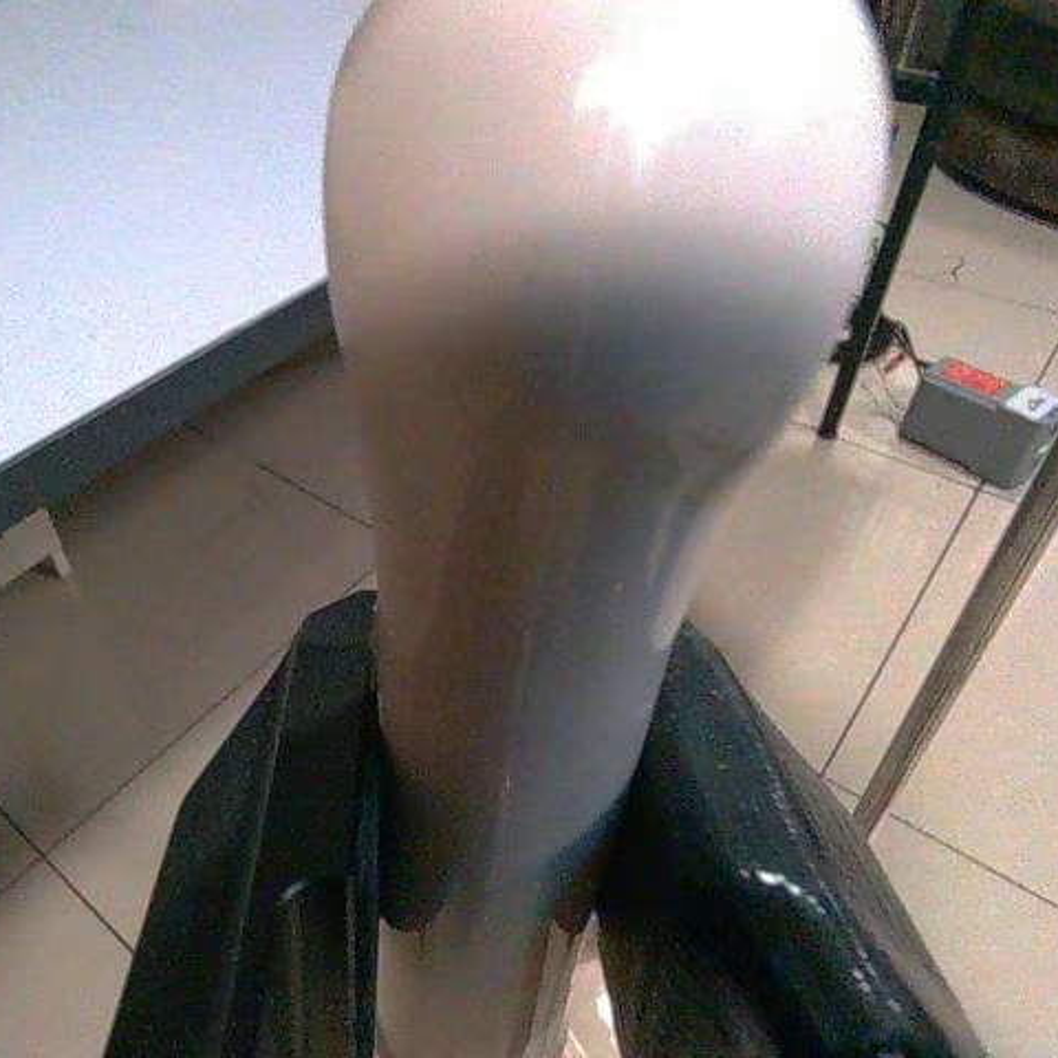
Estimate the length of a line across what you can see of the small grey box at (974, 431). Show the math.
Actual size ≈ 11.1 cm
Opposite edges: (958, 461), (1002, 380)
Size in pixels = √((1002 - 958)² + (461 - 380)²) = 92 px
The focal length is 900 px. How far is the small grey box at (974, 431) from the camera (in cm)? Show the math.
Distance = focal length · actual size / size in pixels = 900 · 11.1 / 92 = 108.6 cm
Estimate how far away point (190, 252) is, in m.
0.236
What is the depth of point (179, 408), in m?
0.214
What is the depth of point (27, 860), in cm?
83.3
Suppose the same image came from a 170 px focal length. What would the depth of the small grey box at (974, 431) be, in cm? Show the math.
Distance = focal length · actual size / size in pixels = 170 · 11.1 / 92 = 20.5 cm
